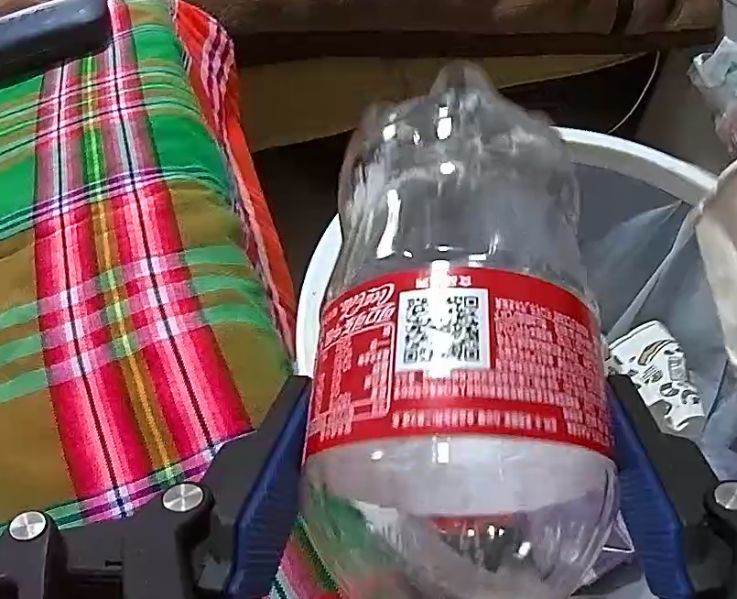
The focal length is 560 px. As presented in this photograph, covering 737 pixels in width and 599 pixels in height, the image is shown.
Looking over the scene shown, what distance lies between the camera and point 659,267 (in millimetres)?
281

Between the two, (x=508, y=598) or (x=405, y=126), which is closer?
(x=508, y=598)

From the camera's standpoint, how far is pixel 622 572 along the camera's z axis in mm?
209

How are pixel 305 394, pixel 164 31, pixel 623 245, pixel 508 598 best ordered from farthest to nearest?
pixel 164 31
pixel 623 245
pixel 305 394
pixel 508 598

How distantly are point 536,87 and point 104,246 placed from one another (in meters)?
0.82

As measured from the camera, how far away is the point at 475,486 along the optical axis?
78 mm

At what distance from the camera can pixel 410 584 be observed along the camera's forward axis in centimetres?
8.0

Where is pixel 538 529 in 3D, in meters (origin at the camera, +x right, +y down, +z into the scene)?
(0.025, 0.036, 0.079)

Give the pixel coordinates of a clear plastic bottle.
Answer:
(459, 357)

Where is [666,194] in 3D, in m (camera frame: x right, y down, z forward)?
(0.157, -0.054, 0.264)

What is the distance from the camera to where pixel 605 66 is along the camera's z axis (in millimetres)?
852

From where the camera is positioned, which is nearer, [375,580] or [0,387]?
[375,580]

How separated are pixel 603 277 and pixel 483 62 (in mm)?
531

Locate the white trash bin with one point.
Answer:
(642,156)

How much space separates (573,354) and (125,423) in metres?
0.15

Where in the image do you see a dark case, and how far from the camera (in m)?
(10, 42), 0.291 m

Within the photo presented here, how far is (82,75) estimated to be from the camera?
29.6cm

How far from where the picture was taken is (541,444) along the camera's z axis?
0.08m

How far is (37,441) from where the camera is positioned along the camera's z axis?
16.7 centimetres

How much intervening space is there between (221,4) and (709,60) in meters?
0.77
